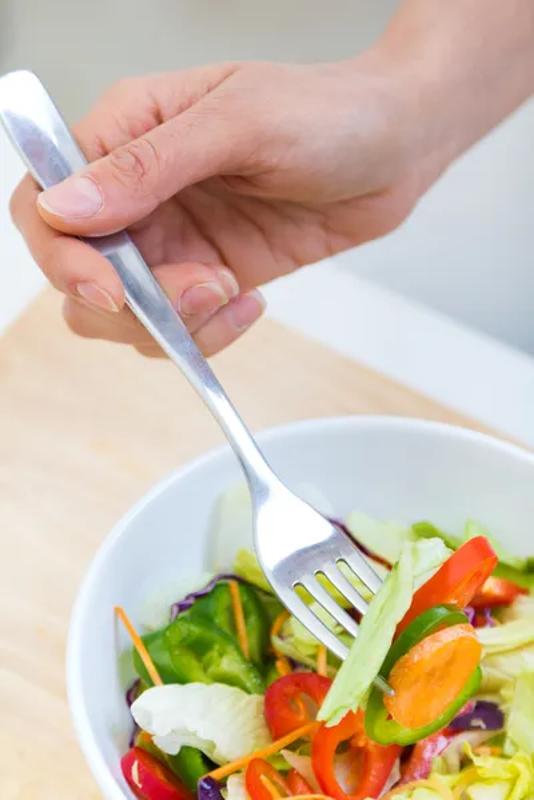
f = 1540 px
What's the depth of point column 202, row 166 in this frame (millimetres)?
469 mm
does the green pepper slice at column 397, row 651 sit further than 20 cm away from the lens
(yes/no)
yes
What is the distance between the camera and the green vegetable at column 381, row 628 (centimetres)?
41.3 cm
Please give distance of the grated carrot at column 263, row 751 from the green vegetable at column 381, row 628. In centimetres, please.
5.3 cm
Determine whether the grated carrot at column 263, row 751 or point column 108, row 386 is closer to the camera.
the grated carrot at column 263, row 751
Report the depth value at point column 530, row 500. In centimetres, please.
47.4 cm
